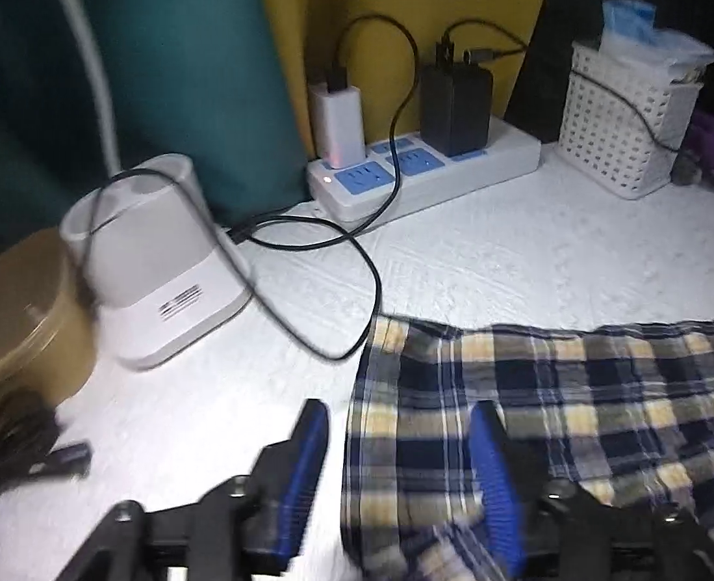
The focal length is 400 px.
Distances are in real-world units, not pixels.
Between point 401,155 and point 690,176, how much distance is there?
11.81 inches

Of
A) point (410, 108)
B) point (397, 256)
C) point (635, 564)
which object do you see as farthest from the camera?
point (410, 108)

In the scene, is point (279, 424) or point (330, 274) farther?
point (330, 274)

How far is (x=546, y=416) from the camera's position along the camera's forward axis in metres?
0.164

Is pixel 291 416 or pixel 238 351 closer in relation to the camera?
pixel 291 416

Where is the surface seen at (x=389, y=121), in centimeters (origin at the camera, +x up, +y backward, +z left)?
(13.1, -28.8, -2.3)

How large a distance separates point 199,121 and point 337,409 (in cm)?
17.5

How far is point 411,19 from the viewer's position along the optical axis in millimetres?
232

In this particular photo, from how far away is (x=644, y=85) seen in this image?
21.3 centimetres

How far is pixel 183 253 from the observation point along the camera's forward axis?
9.24 inches

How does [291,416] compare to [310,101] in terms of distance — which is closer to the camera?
[291,416]

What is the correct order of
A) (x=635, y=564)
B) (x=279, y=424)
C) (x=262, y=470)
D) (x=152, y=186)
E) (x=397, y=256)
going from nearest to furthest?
(x=635, y=564)
(x=262, y=470)
(x=279, y=424)
(x=152, y=186)
(x=397, y=256)

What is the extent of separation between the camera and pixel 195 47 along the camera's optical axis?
157 millimetres

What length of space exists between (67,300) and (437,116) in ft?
0.899

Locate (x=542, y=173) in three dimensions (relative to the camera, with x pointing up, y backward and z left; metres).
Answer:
(0.105, -0.312, -0.160)

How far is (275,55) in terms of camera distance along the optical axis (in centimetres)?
18.9

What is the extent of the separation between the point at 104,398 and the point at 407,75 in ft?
0.969

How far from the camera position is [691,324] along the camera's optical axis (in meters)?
0.185

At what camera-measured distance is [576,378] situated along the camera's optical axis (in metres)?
0.175

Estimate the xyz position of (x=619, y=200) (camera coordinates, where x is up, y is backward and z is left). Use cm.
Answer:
(8.2, -28.3, -22.3)

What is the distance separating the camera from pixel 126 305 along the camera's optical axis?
0.224m

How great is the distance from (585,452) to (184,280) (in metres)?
0.243

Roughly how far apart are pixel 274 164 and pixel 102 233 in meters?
0.120
